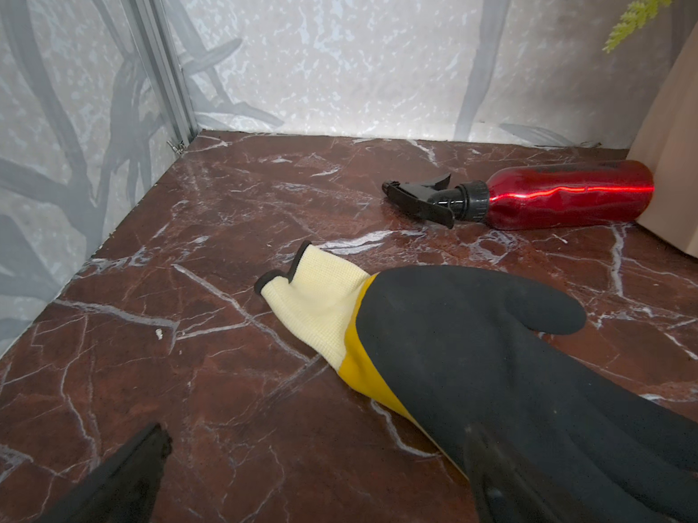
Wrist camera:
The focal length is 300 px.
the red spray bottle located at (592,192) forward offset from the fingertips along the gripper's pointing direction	7 in
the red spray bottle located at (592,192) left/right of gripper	right
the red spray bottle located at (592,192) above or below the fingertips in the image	above
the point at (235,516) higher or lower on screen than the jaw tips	lower
